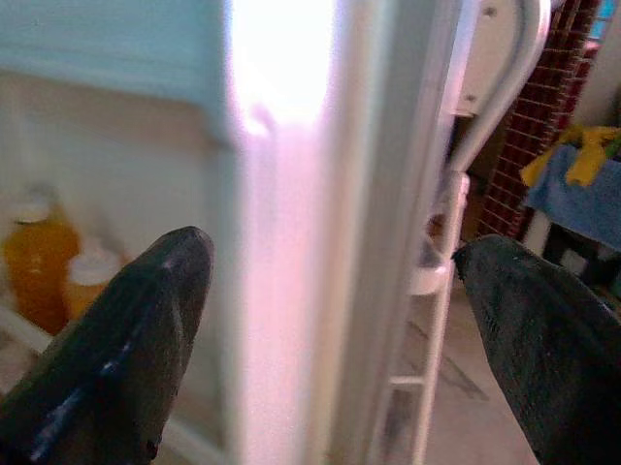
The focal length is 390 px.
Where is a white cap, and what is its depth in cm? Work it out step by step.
Location: (33, 208)
Edge pixels: (31, 196), (31, 222)
Span in pixels = 222 − 196 = 26 px
Real span ≈ 2.4 cm
Depth = focal length × real span / span in pixels = 390 × 2.4 / 26 = 36.0 cm
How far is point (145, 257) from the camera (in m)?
0.079
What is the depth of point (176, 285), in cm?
7.6
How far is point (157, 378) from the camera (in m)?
0.068
